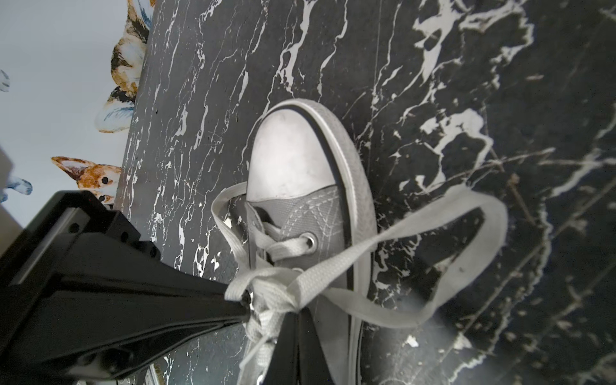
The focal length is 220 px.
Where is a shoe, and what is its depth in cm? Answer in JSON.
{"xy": [304, 265], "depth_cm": 10.4}
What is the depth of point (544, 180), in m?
0.087
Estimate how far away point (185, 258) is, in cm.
26.8
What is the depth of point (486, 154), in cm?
9.8
